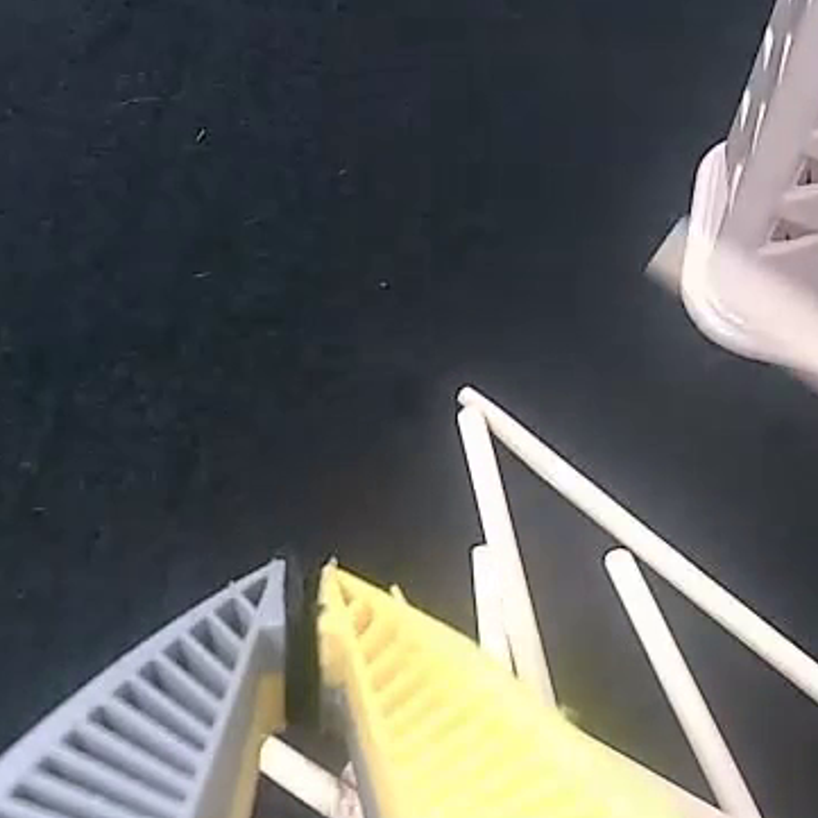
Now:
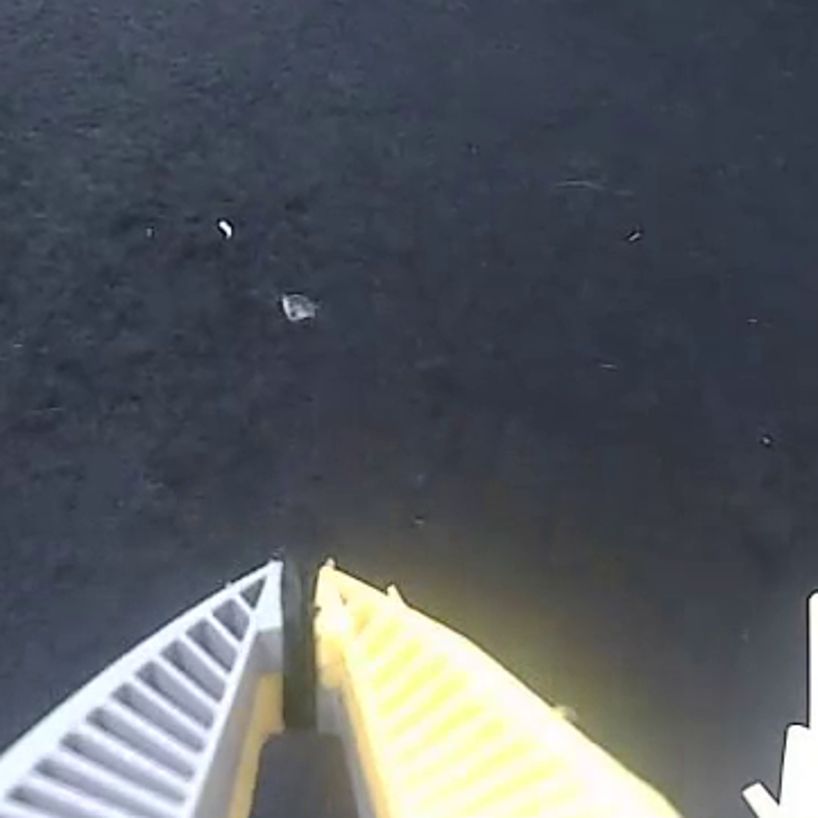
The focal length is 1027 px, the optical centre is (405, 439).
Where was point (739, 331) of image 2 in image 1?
[332, 189]
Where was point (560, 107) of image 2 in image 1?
[92, 32]
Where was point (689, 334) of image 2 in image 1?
[282, 210]
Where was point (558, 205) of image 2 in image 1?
[114, 132]
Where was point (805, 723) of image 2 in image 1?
[483, 542]
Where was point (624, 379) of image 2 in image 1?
[226, 281]
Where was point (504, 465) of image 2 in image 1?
[122, 416]
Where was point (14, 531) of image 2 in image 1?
out of view
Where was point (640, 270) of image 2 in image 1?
[216, 167]
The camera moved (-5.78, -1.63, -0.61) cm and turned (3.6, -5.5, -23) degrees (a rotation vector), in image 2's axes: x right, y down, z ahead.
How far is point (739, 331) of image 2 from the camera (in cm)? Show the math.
Match in image 1: (332, 189)
Lens distortion: small
With the camera's turn undone = (332, 189) rotated by (-3.6, 5.5, 23) degrees = (518, 265)
Shift in x = 518 - 739 = -221 px
Pixels from centre = 518 - 405 = 113 px
Depth = (focal length * move right - pixels from centre * move ahead) / shift = (1027 * (-5.78) - 113 * (-0.61)) / (-221) = (-5936.06 - (-68.93)) / (-221) = -5867.13 / (-221) = 26.5 cm
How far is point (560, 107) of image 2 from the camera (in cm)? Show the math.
Match in image 1: (92, 32)
Lens distortion: small
With the camera's turn undone = (92, 32) rotated by (-3.6, 5.5, 23) degrees = (363, 43)
Shift in x = 363 - 560 = -197 px
Pixels from centre = 363 - 405 = -42 px
Depth = (focal length * move right - pixels from centre * move ahead) / shift = (1027 * (-5.78) - (-42) * (-0.61)) / (-197) = (-5936.06 - 25.62) / (-197) = -5961.68 / (-197) = 30.3 cm
